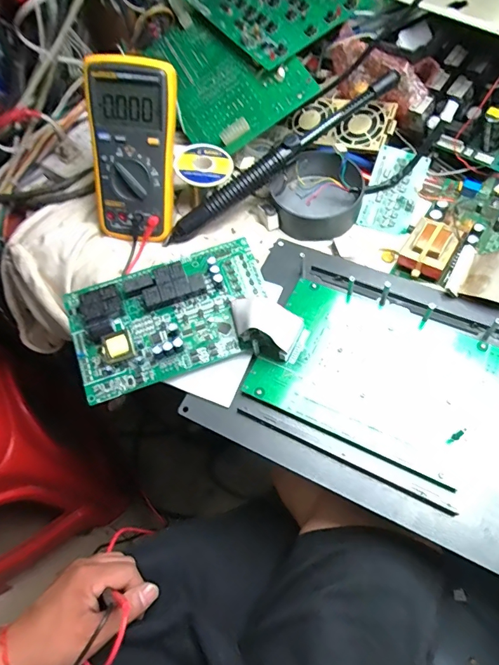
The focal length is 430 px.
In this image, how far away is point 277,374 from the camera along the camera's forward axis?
409mm

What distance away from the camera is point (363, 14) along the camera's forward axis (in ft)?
1.63

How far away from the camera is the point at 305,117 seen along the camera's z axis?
21.30 inches

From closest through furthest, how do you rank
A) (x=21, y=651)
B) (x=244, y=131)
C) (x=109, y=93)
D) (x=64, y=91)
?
1. (x=21, y=651)
2. (x=109, y=93)
3. (x=244, y=131)
4. (x=64, y=91)

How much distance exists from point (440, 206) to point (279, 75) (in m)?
0.24

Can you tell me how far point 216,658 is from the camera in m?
0.37

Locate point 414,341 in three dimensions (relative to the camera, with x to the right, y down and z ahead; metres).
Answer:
(0.159, 0.009, 0.412)

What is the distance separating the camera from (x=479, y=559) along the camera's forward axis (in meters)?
0.33

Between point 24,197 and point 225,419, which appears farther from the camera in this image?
point 24,197

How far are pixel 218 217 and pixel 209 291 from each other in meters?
0.11

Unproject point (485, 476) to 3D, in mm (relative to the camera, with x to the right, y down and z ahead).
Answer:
(197, 121, 355)

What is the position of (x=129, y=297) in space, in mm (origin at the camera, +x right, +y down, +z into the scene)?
(-120, -35, 426)

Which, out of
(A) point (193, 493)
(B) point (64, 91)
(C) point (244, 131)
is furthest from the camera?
(A) point (193, 493)

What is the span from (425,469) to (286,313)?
0.18 m

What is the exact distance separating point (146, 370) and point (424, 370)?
26.2cm

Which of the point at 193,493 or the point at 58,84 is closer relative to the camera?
the point at 58,84

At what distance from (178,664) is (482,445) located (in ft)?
1.09

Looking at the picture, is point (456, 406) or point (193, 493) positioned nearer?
point (456, 406)

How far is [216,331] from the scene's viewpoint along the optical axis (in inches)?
16.47

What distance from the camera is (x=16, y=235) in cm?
50.2

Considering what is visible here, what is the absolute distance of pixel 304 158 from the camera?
510mm

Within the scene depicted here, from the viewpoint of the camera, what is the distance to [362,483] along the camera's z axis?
14.25 inches

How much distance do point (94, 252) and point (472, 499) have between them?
0.45 meters
